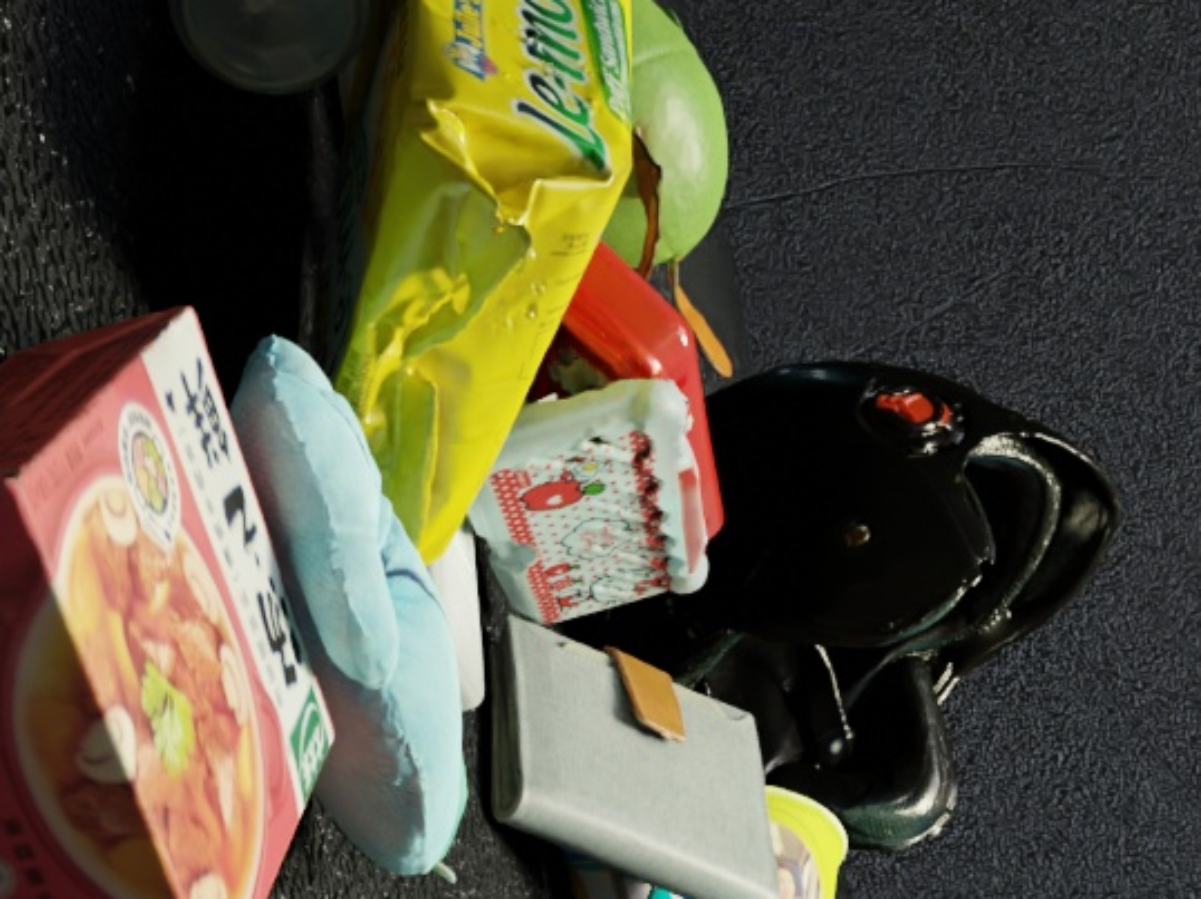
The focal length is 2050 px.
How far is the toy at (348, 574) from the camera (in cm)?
51.2
